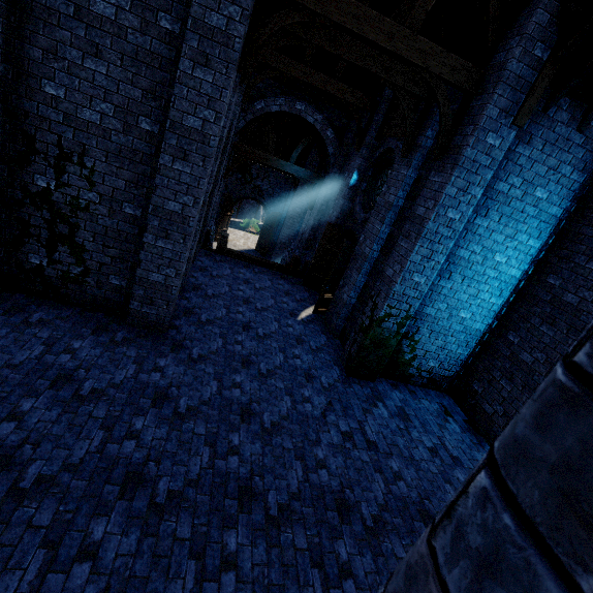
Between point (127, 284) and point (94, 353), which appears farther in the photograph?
point (127, 284)

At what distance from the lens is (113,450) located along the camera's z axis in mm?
4476

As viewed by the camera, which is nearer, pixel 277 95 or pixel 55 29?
pixel 55 29

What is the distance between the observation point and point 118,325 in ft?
22.3

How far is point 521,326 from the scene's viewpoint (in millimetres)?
7936

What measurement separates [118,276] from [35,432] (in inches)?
129

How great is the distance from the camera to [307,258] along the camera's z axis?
14.8 m

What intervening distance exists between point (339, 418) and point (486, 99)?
22.1ft

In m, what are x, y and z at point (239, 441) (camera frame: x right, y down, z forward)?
(-0.93, 2.34, 5.38)

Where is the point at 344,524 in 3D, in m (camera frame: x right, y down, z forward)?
(0.68, 3.24, 4.82)

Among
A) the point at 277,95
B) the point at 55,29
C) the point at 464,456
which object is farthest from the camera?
the point at 277,95

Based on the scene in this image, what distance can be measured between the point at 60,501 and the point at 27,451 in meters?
0.83

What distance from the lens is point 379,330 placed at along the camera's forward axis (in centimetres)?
785

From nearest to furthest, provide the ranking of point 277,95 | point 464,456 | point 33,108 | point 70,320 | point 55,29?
point 55,29 → point 33,108 → point 70,320 → point 464,456 → point 277,95

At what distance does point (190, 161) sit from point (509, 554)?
6.30 meters

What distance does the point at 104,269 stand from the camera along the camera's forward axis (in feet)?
21.7

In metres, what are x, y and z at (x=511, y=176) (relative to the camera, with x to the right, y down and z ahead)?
(4.49, -2.53, 6.96)

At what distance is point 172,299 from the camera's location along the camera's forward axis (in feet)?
22.3

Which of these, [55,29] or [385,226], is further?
[385,226]

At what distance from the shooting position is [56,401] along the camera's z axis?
4.79 m

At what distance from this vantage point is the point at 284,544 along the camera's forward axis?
4261 mm

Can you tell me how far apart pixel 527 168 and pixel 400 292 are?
142 inches

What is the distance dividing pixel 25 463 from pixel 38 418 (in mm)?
677
